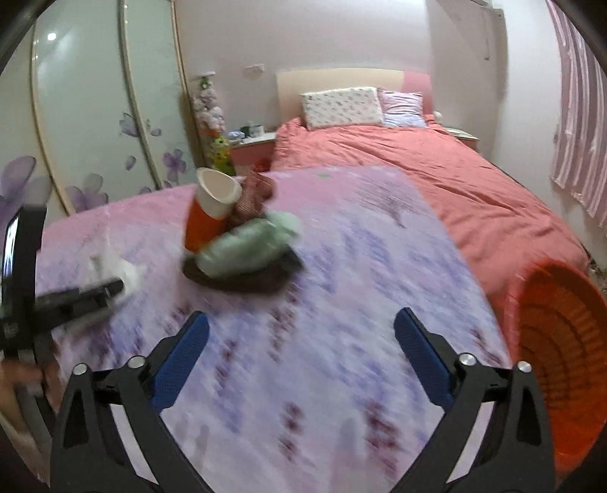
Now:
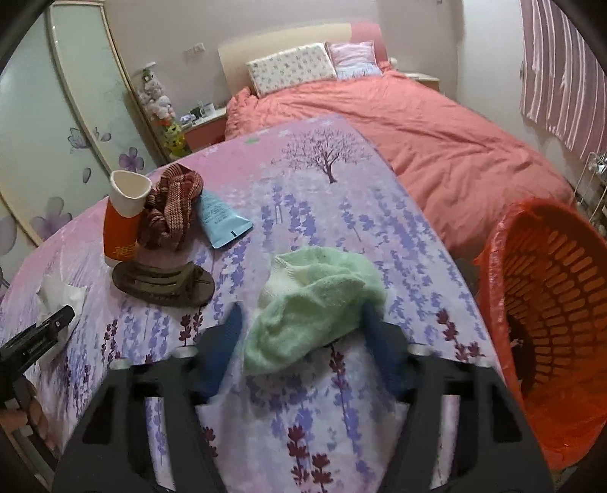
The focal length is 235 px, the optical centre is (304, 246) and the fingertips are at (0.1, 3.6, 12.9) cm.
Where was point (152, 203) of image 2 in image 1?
[238, 210]
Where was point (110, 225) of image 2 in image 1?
[194, 220]
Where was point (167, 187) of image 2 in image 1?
[249, 198]
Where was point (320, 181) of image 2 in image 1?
[389, 223]
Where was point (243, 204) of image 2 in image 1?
[326, 230]
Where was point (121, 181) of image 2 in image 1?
[211, 182]
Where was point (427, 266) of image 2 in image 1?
[469, 298]
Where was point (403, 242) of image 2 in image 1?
[453, 281]
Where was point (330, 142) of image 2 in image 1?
[395, 192]
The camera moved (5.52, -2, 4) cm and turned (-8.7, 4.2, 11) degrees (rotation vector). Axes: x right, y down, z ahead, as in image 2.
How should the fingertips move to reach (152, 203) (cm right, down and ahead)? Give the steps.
Same point in image 1: (238, 210)
Lens distortion: too large to triangulate
Depth ≈ 18.5 cm
Right of the camera ≈ -14.4 cm
Down from the camera ≈ -4.1 cm
Offset = (right, down, depth) - fingertips = (-14.4, -4.1, 18.5) - (0.1, 3.6, 12.9) = (-14.5, -7.7, 5.6) cm
Between the fingers? no
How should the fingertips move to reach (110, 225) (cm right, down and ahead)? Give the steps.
Same point in image 1: (194, 220)
Lens distortion: too large to triangulate
Depth ≈ 15.1 cm
Right of the camera ≈ -16.9 cm
Down from the camera ≈ -1.9 cm
Offset = (right, down, depth) - fingertips = (-16.9, -1.9, 15.1) - (0.1, 3.6, 12.9) = (-17.0, -5.5, 2.2) cm
Between the fingers? no
